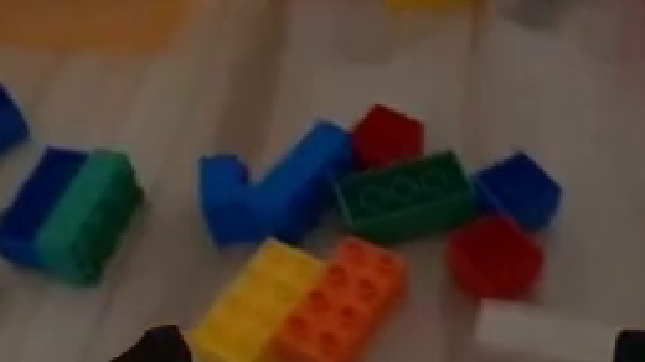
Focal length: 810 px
How far is the spot at column 93, row 137 from me, looking through this camera? Measure in mm. Tell me briefly. Roughly 471 mm from the viewpoint.
The spot at column 286, row 43 is how far from the spot at column 189, row 164? Measure in mm. Tell me briefly. Best guess: 113 mm.
Distance to the spot at column 187, row 23 exceeds distance to the spot at column 601, row 266 by how much? Measure in mm. Tell me briefly. 154 mm more distance.
How much distance separates the camera from the spot at column 189, row 164? Measure in mm. Tell me briefly. It's 450 mm away.
Could you tell me how far apart the spot at column 601, row 266 and the spot at column 93, row 137 really are? Measure in mm. Tell me briefly. Approximately 289 mm.
Which is nearer in depth, the spot at column 487, row 241 or the spot at column 286, row 43? Tell me briefly. That's the spot at column 487, row 241.
